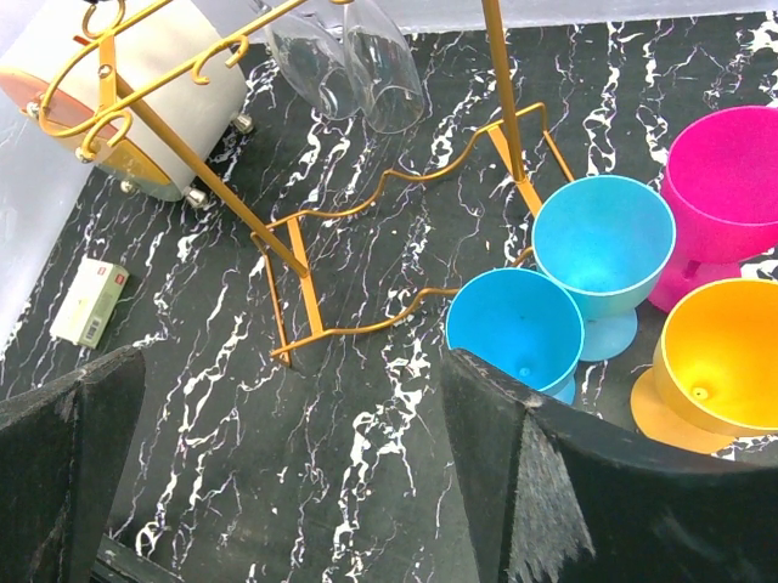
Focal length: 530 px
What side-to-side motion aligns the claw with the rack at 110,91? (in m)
left: 0.111 m
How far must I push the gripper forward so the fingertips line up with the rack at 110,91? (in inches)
about 8.2 in
